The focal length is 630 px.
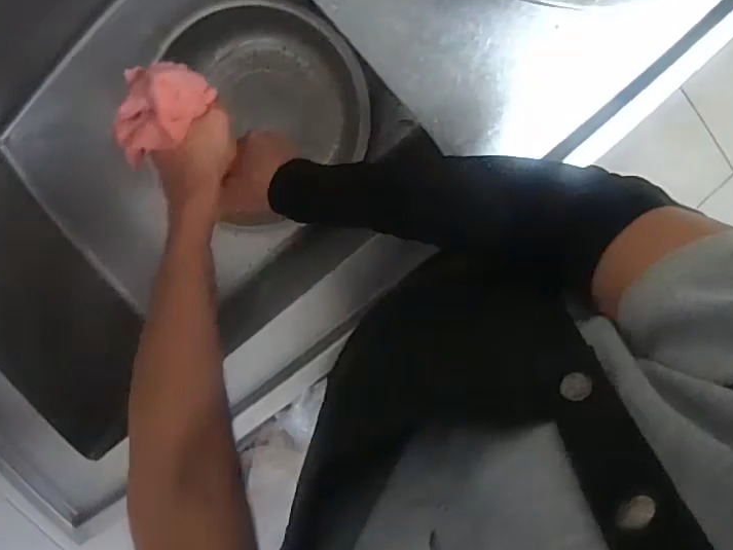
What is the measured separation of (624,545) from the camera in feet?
0.60

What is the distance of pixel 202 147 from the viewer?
0.56m

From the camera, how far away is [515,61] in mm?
586

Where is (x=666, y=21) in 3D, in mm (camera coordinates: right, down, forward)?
(310, -254, 561)

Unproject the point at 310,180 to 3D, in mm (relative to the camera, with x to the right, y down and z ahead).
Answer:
(-50, -84, 559)

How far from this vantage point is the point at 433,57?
0.58 m

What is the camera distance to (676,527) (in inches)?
6.89

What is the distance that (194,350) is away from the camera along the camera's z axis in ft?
1.44

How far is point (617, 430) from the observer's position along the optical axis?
0.23 metres

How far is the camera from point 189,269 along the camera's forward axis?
19.36 inches

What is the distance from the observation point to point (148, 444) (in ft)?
1.23
